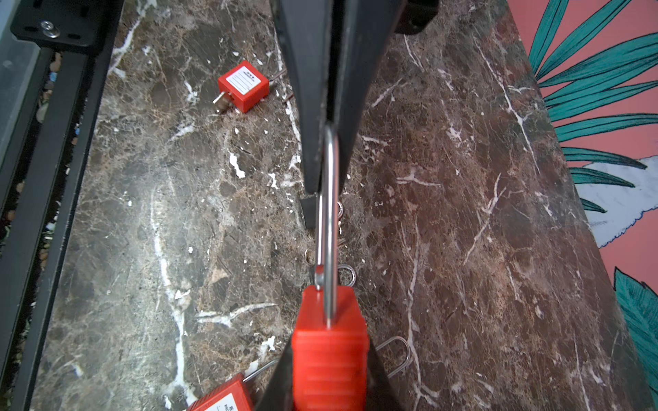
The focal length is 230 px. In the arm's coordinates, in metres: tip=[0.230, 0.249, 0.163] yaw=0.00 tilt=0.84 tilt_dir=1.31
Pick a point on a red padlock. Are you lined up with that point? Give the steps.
Red padlock: pixel (329, 351)
Going straight down, the gripper lands at: (280, 317)
Offset right in the image ≈ -0.008 m, ignoring height (the point only appears right of the landing spot because of the viewpoint)
Offset up in the image ≈ 0.004 m
Image right, in the arm's axes = (cos(yaw), sin(yaw)) = (cos(0.00), sin(0.00)) = (1.000, 0.000)
Image up, in the arm's axes = (-sin(yaw), cos(yaw)) = (0.000, 1.000)
Move = offset right × image right + offset up × image up = -0.008 × (1.000, 0.000) + 0.004 × (0.000, 1.000) = (-0.008, 0.004) m
New position = tip + move = (0.230, 0.249) + (-0.008, 0.004) = (0.222, 0.253) m
Length of the move = √((-0.008)² + 0.004²) = 0.009 m
Lined up (within 0.02 m)? 0.009 < 0.02, so yes
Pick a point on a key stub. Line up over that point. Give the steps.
Key stub: pixel (220, 101)
Going straight down, the gripper lands at: (280, 317)
Offset right in the image ≈ -0.086 m
Offset up in the image ≈ 0.224 m
Image right, in the arm's axes = (cos(yaw), sin(yaw)) = (cos(0.00), sin(0.00)) = (1.000, 0.000)
Image up, in the arm's axes = (-sin(yaw), cos(yaw)) = (0.000, 1.000)
Move = offset right × image right + offset up × image up = -0.086 × (1.000, 0.000) + 0.224 × (0.000, 1.000) = (-0.086, 0.224) m
New position = tip + move = (0.230, 0.249) + (-0.086, 0.224) = (0.144, 0.473) m
Length of the move = √((-0.086)² + 0.224²) = 0.240 m
Lined up before the move (within 0.02 m)? 0.240 ≥ 0.02, so no
